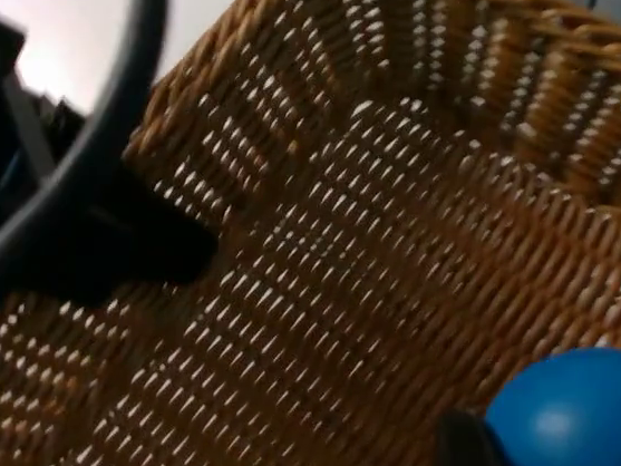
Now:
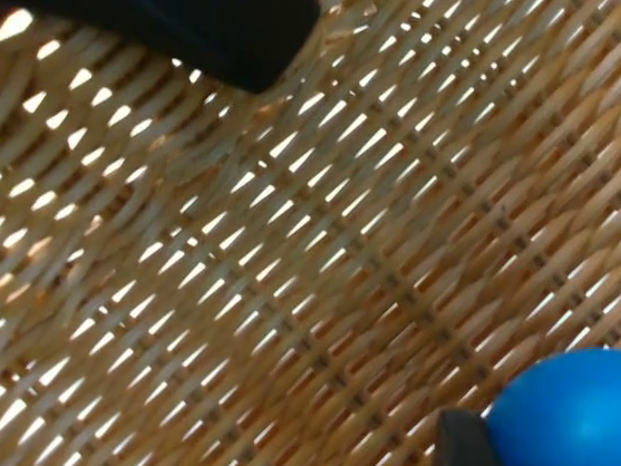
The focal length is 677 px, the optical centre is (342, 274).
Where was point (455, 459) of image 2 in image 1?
on the gripper
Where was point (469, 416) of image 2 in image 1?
on the gripper
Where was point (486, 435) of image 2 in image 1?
on the gripper
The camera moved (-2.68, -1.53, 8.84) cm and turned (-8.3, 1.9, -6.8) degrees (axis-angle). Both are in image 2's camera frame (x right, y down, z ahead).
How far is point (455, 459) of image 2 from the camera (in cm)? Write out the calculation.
Match in image 1: it moves with the camera, so can't triangulate
Depth ~ 9.6 cm
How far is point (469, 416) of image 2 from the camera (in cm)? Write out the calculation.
Match in image 1: it moves with the camera, so can't triangulate
Depth ~ 11.3 cm
